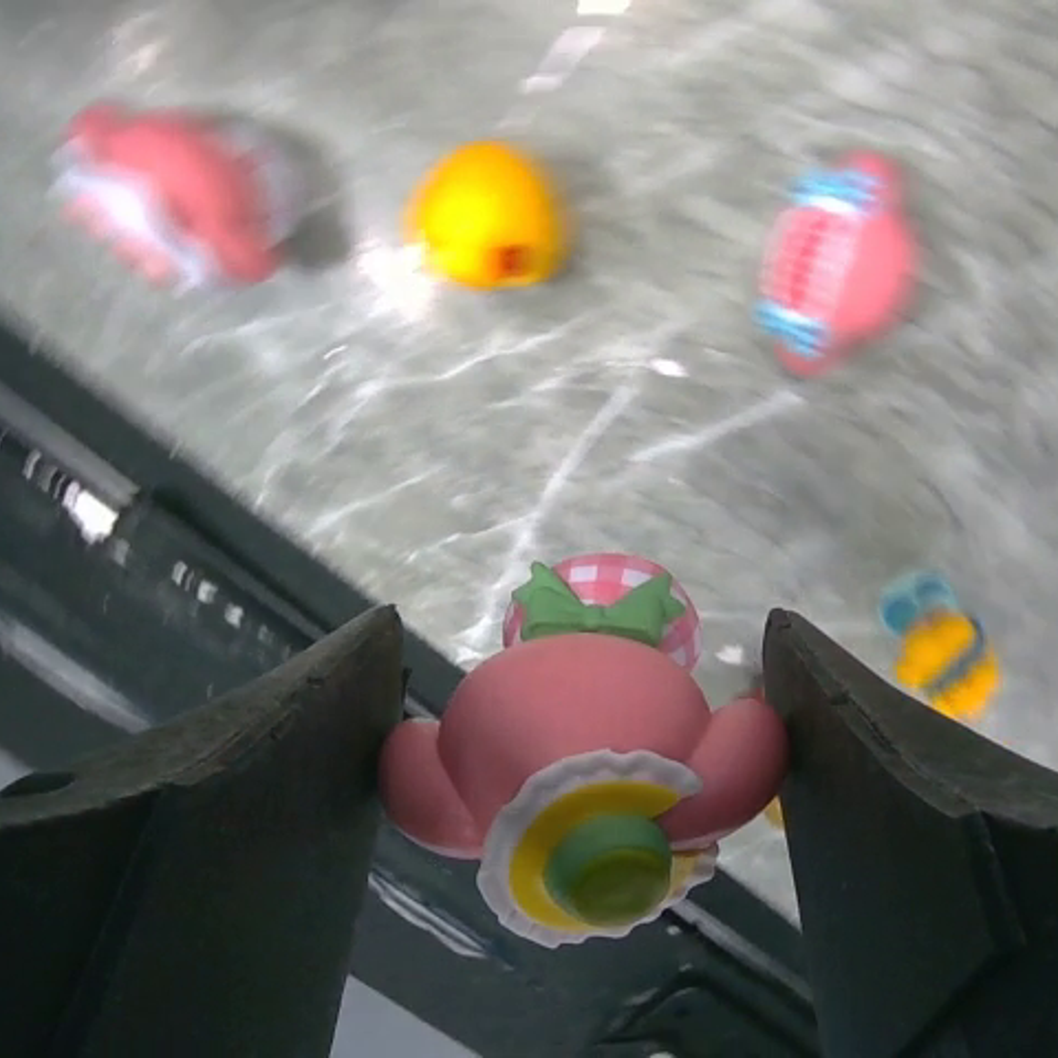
Prompt: Let me know whether the red toy @ 192,197 exceeds 2 centimetres in width. (Y/N)
Response: Y.

Prompt: The red toy @ 192,197 — real length (centimeters)?
Response: ~6.8 centimetres.

Prompt: What would you say the width of the yellow toy @ 488,219 is (centimeters)?
Response: ~4.0 centimetres.

Prompt: Is the yellow toy @ 488,219 or the pink toy @ 580,770 the nearer one?
Response: The pink toy.

Prompt: Which of the green bow or the red toy @ 192,197 is the shorter distance from the camera?
Response: The green bow.

